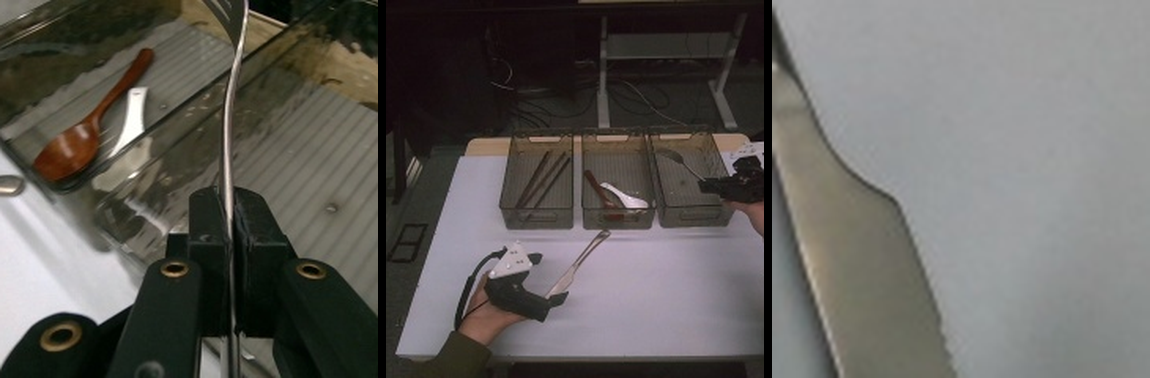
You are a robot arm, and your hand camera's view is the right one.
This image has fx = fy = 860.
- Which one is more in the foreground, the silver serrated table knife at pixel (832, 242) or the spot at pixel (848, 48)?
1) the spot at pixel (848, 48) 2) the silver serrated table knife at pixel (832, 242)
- 2)
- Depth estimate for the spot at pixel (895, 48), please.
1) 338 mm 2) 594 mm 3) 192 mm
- 3)
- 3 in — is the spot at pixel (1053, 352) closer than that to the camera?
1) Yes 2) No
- 2)
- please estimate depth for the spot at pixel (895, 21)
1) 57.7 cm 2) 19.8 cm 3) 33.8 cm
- 2)
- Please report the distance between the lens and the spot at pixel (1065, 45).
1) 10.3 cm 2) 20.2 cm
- 2)
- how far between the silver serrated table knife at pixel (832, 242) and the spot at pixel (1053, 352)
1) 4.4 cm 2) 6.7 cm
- 1)
